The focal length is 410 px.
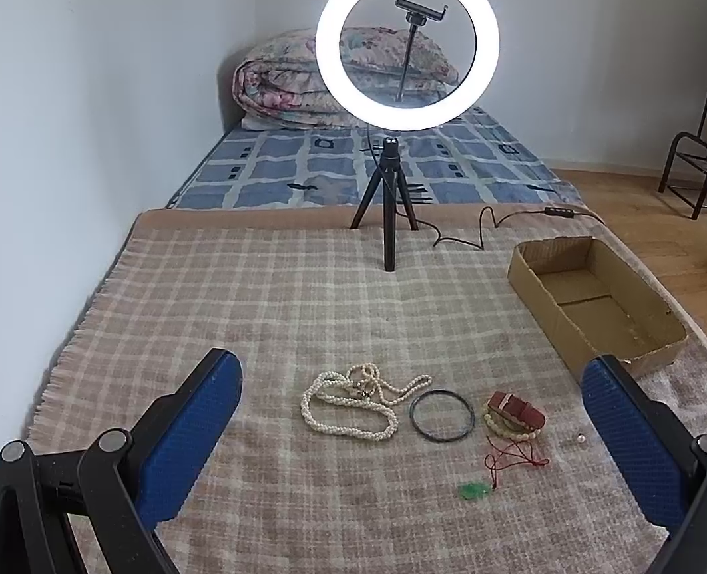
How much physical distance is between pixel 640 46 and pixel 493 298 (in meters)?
1.92

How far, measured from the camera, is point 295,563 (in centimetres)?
30.1

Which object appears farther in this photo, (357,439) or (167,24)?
(167,24)

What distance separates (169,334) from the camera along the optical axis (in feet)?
1.69

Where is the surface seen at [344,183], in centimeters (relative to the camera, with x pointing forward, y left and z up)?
(92.0, 2.3, 23.4)

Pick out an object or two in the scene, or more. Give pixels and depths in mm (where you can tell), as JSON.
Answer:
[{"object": "pale bead bracelet", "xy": [504, 428]}, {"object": "small green pendant", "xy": [475, 492], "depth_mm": 350}, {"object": "red cord", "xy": [514, 461]}, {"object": "thin dark bangle", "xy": [442, 416]}, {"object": "black tripod", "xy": [385, 198], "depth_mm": 631}]

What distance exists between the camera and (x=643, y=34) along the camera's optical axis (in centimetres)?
138.7

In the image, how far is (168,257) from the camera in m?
0.66

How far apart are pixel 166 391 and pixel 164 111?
649mm

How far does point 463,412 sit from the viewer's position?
16.84 inches

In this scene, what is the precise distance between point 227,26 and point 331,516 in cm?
135.8

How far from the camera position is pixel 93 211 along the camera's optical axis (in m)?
0.57

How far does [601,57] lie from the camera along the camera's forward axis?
1.50m

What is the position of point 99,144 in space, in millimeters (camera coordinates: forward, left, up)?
(555, 429, 215)

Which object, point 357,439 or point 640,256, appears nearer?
point 357,439

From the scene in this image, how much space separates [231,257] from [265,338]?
205 millimetres

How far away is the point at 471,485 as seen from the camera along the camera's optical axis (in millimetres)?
356

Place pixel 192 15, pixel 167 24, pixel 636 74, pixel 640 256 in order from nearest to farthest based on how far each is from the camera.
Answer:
pixel 167 24, pixel 192 15, pixel 640 256, pixel 636 74
